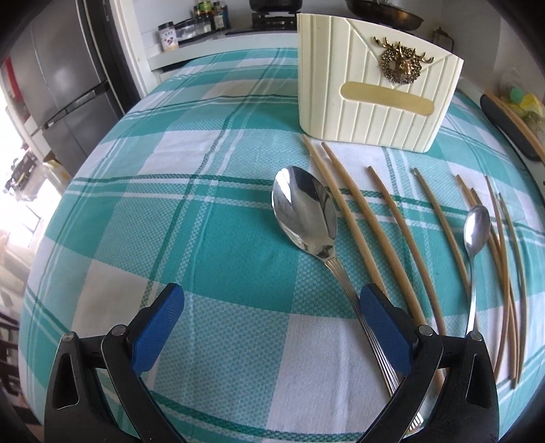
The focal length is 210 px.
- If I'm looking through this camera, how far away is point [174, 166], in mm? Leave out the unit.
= 189
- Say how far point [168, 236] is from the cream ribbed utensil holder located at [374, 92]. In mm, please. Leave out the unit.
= 207
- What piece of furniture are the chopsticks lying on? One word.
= Table
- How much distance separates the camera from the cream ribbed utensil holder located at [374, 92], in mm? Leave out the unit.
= 137
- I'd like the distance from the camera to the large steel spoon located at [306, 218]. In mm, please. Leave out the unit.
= 131
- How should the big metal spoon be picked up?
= Grip it by its handle
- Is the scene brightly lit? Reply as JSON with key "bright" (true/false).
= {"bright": true}
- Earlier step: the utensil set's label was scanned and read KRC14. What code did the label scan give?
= KRC14
